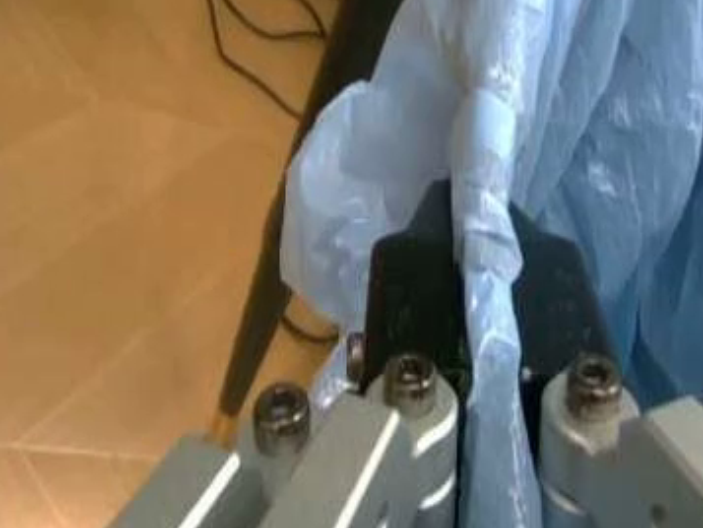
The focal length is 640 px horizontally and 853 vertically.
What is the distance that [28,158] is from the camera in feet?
3.016

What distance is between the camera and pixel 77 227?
0.901 m

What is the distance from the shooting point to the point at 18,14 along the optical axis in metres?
1.005

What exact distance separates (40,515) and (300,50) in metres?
0.673

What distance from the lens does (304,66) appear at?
112.4cm

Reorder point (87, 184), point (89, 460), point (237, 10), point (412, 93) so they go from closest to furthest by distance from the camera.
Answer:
1. point (412, 93)
2. point (89, 460)
3. point (87, 184)
4. point (237, 10)

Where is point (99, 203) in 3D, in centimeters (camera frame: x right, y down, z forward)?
(-34.6, -6.3, 92.0)

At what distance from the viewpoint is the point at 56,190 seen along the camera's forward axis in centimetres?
91.2

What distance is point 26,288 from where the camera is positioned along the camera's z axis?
850 millimetres

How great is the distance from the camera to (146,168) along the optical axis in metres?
0.962

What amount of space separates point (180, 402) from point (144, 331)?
88 mm

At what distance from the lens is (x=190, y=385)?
85.8 centimetres

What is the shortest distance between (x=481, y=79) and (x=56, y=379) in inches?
31.87

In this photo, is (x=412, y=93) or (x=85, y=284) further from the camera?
(x=85, y=284)

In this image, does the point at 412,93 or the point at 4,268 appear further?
the point at 4,268

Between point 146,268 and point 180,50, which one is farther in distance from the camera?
point 180,50

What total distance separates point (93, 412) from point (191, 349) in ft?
0.423

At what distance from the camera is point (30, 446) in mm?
781

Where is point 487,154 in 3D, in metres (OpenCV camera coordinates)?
(0.024, -0.014, 0.108)

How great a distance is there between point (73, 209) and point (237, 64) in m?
0.323

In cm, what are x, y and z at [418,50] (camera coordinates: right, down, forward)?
(1.5, -3.6, 14.1)

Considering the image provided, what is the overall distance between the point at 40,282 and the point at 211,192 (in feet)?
0.800

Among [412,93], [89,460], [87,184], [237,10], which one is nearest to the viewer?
[412,93]
